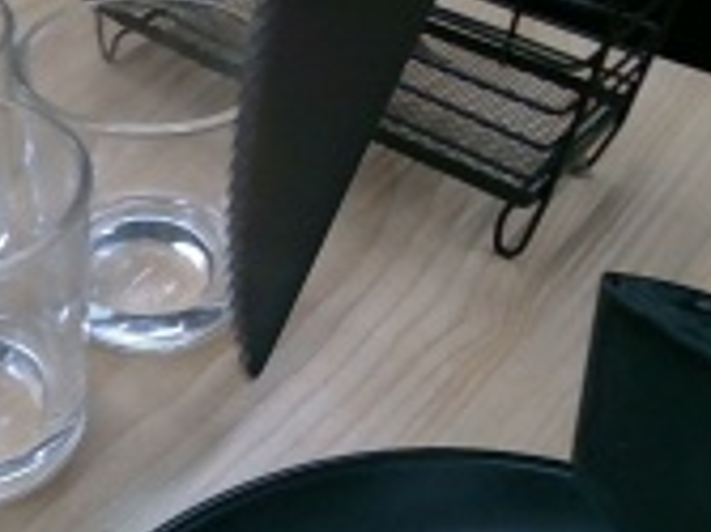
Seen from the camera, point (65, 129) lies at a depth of 0.21 metres.
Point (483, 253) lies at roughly 0.34 metres from the camera.
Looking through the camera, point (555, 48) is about 0.43 metres away.
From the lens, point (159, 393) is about 0.27 metres away.
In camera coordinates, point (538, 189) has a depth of 0.31 metres.
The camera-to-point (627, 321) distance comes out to 0.10 metres.
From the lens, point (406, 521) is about 0.21 metres away.
